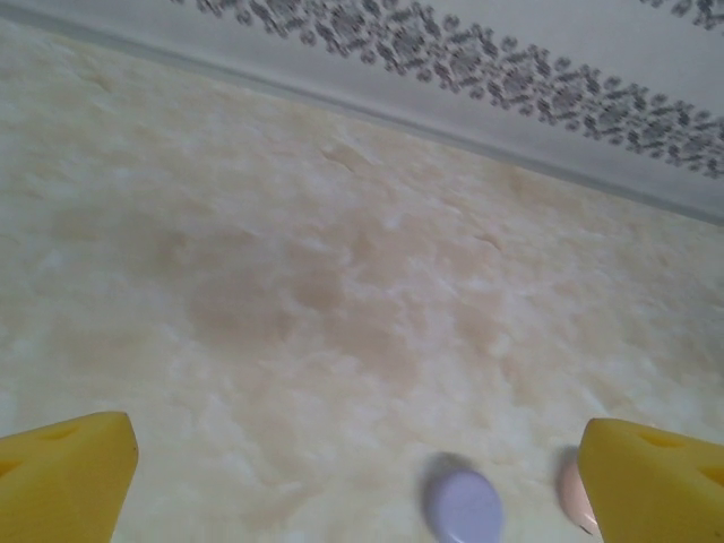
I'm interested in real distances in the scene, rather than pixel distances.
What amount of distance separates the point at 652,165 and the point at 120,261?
576 mm

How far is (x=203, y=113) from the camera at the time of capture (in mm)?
386

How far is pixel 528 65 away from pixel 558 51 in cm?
2.7

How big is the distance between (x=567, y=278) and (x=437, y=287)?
146 millimetres

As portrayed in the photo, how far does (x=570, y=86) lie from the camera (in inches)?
17.58

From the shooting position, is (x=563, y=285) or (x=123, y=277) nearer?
(x=123, y=277)

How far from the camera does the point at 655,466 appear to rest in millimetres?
69

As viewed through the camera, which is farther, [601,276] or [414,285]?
[601,276]

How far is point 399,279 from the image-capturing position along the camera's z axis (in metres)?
0.363

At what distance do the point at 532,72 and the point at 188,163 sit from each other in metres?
0.338

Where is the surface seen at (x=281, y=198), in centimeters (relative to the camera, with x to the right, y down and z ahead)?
(-6.0, -6.3, 36.7)

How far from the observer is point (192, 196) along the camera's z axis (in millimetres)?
342

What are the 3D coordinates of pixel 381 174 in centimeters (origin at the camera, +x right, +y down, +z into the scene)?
(2.6, -9.4, 41.7)

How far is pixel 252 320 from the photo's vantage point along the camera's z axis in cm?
30.7

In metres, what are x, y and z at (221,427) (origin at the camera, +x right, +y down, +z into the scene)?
(-0.081, 0.092, 0.268)

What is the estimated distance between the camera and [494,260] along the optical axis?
0.407 metres

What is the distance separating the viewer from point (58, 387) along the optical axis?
25.2cm

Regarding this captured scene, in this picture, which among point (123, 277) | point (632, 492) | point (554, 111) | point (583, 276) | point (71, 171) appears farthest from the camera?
point (554, 111)

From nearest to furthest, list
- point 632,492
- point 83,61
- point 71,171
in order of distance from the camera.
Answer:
point 632,492 → point 71,171 → point 83,61

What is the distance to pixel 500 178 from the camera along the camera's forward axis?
46.8 cm

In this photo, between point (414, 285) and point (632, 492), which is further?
point (414, 285)

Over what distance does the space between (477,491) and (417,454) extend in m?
0.043

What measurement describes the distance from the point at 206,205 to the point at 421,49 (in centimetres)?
25.2
